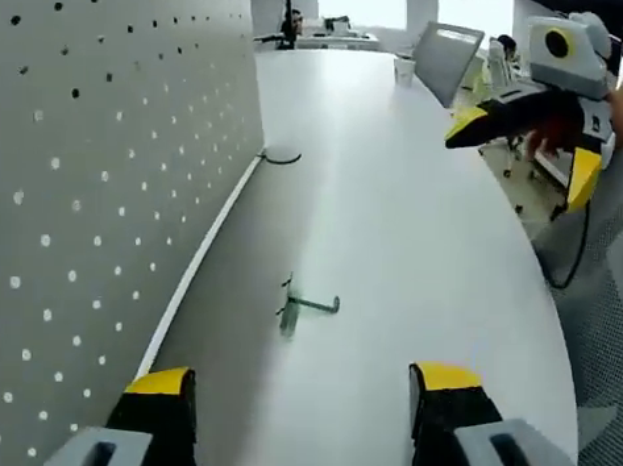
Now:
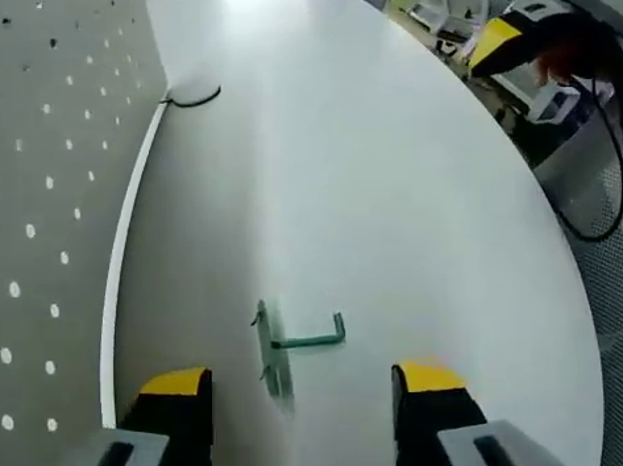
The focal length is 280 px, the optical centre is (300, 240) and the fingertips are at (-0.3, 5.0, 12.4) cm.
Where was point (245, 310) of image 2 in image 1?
[280, 277]
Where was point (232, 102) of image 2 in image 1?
[309, 164]
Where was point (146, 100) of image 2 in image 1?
[244, 147]
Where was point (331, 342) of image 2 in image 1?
[328, 311]
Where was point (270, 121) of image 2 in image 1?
[332, 183]
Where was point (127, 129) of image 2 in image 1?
[222, 162]
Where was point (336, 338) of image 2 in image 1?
[332, 310]
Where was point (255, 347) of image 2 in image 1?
[279, 300]
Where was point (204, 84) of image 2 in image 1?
[291, 148]
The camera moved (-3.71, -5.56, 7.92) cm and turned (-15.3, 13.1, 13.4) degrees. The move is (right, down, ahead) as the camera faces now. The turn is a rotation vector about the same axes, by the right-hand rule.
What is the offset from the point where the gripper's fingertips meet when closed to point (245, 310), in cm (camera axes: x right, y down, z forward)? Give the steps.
Same point in image 1: (280, 277)
Lens distortion: small
Without the rotation = (280, 277) rotated by (15.3, -13.1, -13.4) degrees = (214, 214)
Shift in y = 214 - 310 = -96 px
Pixels from centre = 214 - 240 = -26 px
Depth = (focal length × move down - pixels from centre × move ahead) / shift = (280 × (-5.56) - (-26) × 7.92) / (-96) = (-1556.8 - (-205.92)) / (-96) = -1350.88 / (-96) = 14.1 cm
Right of the camera = (x - centre x) × depth / focal length = (245 - 300) × 14.1 / 280 = -2.8 cm
Down from the camera = (y - centre y) × depth / focal length = (310 - 240) × 14.1 / 280 = 3.5 cm
From the fingertips = (right, down, depth) - fingertips = (-2.8, 3.5, 14.1) - (-0.3, 5.0, 12.4) = (-2.5, -1.5, 1.7) cm
If I closed now, would that point be between the fingertips? no
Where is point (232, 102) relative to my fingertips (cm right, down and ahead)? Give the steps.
Same point in image 1: (309, 164)
Lens distortion: too large to triangulate
Depth by eye ≈ 22.9 cm
Right of the camera ≈ -6.2 cm
Down from the camera ≈ -12.7 cm
From the fingertips = (right, down, depth) - fingertips = (-6.2, -12.7, 22.9) - (-0.3, 5.0, 12.4) = (-5.9, -17.7, 10.5) cm
If I closed now, would that point be between the fingertips? no
